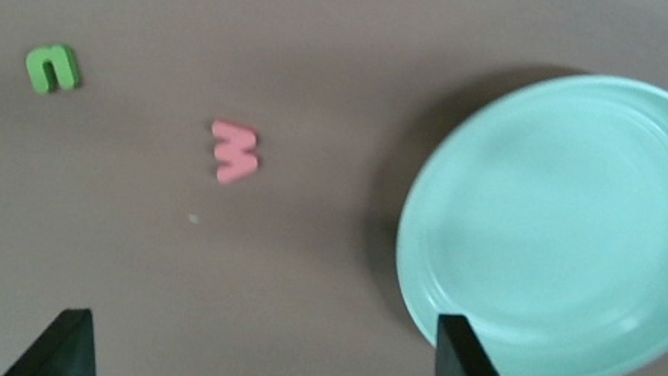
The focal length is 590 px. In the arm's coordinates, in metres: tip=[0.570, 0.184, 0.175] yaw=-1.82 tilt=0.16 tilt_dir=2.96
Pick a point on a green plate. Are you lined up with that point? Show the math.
Green plate: pixel (573, 221)
Going straight down, the gripper lands at: (282, 133)
Offset right in the picture: about 0.173 m
Offset up in the picture: about -0.057 m
Picture right, in the arm's axes = (cos(yaw), sin(yaw)) = (cos(-1.82), sin(-1.82)) = (-0.247, -0.969)
Picture up, in the arm's axes = (-sin(yaw), cos(yaw)) = (0.969, -0.247)
Move = offset right * picture right + offset up * picture up = 0.173 * (-0.247, -0.969) + (-0.057) * (0.969, -0.247) = (-0.098, -0.154) m
Goal = tip + move = (0.570, 0.184) + (-0.098, -0.154) = (0.472, 0.030) m
Length of the move = sqrt((-0.098)^2 + (-0.154)^2) = 0.183 m
Lined up (within 0.02 m)? 0.183 >= 0.02, so no
